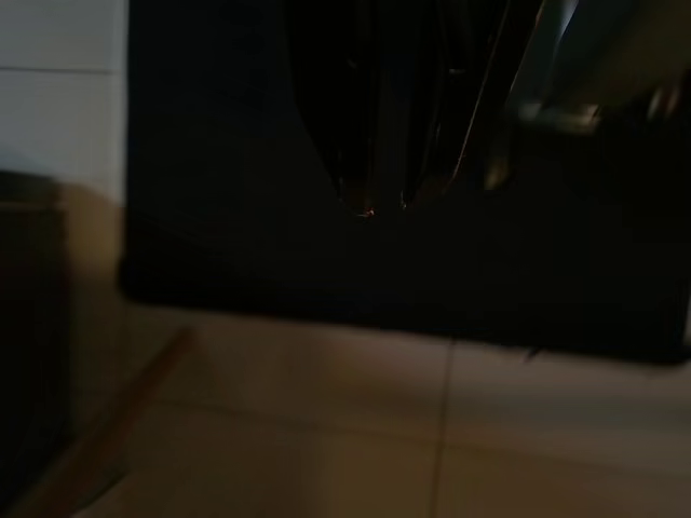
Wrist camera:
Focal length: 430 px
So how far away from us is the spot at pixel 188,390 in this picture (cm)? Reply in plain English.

The estimated depth of the spot at pixel 188,390 from the camera is 79.8cm.

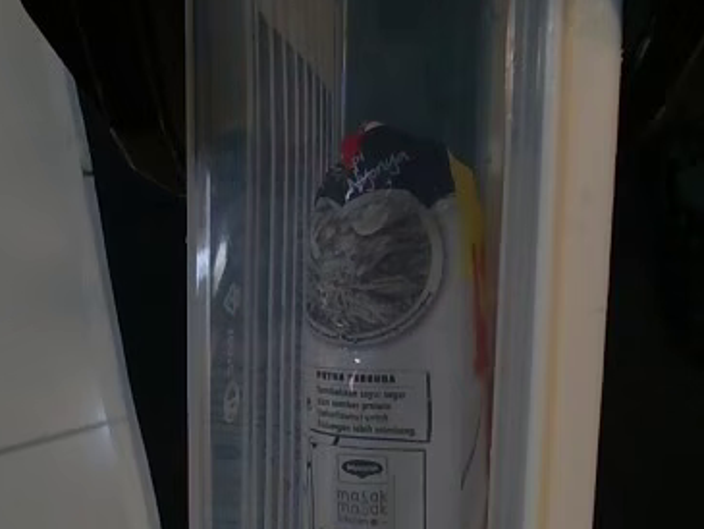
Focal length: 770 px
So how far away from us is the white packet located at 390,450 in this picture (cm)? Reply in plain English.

The estimated depth of the white packet located at 390,450 from the camera is 11.9cm.

